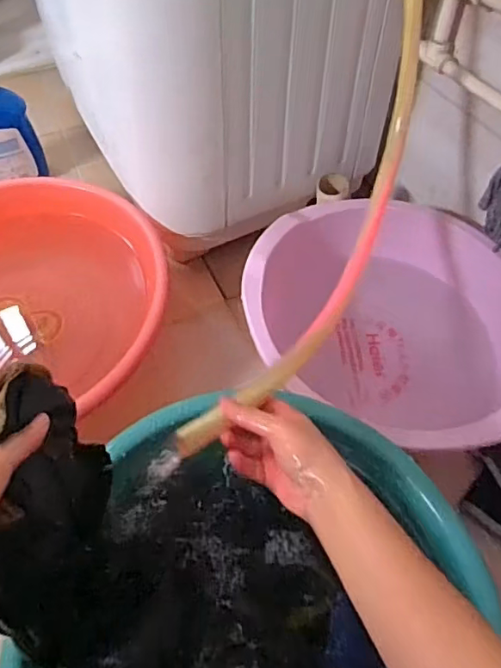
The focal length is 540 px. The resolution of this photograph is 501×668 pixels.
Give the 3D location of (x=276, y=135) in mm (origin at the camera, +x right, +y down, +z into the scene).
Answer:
(39, -301, 771)

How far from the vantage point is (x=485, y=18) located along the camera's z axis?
677mm

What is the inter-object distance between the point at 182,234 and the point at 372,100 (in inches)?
14.50

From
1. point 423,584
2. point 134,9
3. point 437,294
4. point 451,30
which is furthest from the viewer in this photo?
point 437,294

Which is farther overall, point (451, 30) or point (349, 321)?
point (349, 321)

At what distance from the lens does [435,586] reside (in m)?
0.41

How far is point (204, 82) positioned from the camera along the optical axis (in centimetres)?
64.9

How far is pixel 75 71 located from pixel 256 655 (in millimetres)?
849

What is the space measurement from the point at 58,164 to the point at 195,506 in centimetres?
87.1

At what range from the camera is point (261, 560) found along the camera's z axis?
60.3 centimetres

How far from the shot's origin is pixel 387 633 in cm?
41.8

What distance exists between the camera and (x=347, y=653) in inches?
22.55

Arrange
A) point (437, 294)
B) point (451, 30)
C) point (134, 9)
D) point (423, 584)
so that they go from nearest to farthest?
point (423, 584)
point (134, 9)
point (451, 30)
point (437, 294)

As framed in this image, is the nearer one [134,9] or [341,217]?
[134,9]

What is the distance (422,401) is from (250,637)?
40.8 cm

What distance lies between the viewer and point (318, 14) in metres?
0.63

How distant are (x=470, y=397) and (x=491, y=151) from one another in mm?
353

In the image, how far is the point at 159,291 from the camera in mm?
768

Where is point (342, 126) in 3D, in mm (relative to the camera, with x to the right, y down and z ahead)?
(147, -335, 826)

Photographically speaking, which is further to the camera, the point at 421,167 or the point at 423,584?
the point at 421,167

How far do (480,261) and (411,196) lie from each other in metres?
0.24

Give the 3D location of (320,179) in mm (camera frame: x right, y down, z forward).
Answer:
(115, -260, 866)

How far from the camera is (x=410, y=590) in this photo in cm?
41.7
